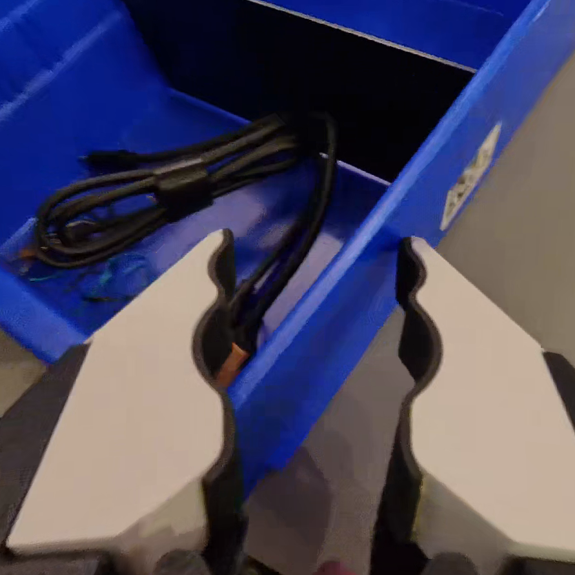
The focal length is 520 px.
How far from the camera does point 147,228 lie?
0.697 feet

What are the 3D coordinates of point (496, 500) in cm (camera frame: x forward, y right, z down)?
(6.6, 2.7, 2.8)

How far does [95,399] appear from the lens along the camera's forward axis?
3.26 inches

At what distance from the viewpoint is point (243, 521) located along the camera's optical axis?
185mm

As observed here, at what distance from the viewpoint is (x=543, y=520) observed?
64 mm

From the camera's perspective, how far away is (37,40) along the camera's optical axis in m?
0.239

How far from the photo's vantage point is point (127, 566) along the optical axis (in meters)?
0.064

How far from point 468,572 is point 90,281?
222mm

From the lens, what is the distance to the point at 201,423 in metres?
0.078

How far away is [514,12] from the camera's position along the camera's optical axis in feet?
0.898

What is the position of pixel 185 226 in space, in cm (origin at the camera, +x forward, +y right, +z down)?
(25.4, -4.9, -3.0)

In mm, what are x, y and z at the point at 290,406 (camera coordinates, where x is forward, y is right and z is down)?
(142, 1, 32)

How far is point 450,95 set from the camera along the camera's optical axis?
0.565 ft
